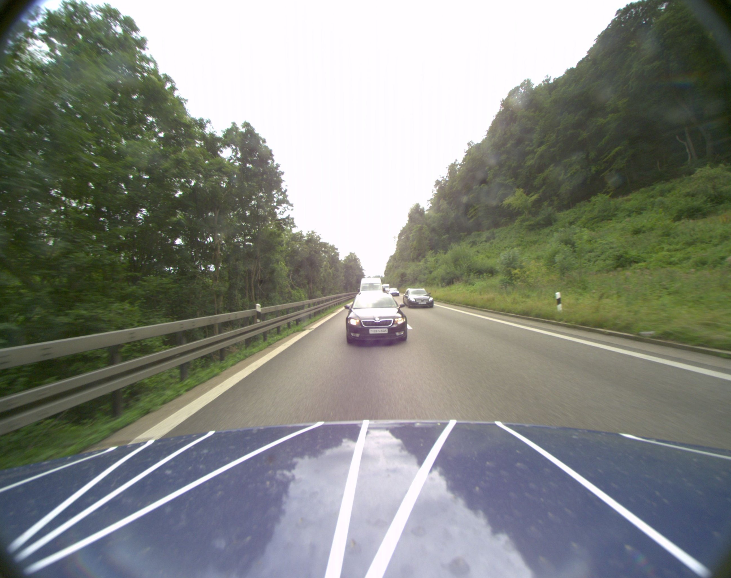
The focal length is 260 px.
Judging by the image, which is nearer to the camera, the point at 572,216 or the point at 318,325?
the point at 318,325

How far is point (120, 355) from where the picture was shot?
3607mm

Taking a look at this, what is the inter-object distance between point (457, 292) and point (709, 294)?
17732 millimetres

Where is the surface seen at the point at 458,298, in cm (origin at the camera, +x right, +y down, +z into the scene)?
(754, 81, 2075)

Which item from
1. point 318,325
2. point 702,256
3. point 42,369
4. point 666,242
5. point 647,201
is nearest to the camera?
point 42,369

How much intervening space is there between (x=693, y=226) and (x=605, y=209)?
3147 centimetres

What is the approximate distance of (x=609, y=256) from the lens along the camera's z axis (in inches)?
965

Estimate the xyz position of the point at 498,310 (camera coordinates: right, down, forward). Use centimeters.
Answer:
(706, 113, 1368)

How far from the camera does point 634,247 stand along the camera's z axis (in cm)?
2415

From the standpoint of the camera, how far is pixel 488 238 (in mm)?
64857

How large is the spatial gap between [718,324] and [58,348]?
16301 mm

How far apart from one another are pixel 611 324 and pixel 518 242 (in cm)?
5358

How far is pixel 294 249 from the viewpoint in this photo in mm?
31027

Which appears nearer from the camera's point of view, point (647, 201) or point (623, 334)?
point (623, 334)

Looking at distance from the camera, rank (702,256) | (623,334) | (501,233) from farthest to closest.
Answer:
(501,233) → (702,256) → (623,334)

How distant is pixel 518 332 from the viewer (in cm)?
859

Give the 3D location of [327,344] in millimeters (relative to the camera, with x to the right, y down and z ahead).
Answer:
(-1216, 1752, 8163)

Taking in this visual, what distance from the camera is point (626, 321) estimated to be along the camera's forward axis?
7119 millimetres

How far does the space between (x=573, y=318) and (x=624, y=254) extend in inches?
882

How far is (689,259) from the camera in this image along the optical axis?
19369 millimetres

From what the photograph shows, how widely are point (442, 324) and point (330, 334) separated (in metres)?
4.74

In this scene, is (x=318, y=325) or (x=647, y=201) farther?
(x=647, y=201)

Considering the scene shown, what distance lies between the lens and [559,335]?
797cm
